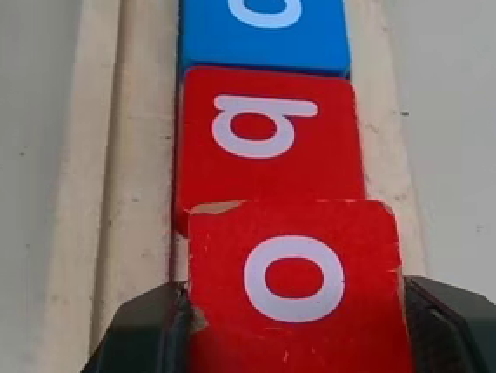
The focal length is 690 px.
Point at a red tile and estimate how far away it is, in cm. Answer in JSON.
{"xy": [301, 335], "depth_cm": 9.1}
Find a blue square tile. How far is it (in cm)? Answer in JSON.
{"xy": [260, 7], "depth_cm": 13.3}
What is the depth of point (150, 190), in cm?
12.1
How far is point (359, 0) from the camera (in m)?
0.150
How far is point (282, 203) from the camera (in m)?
0.111
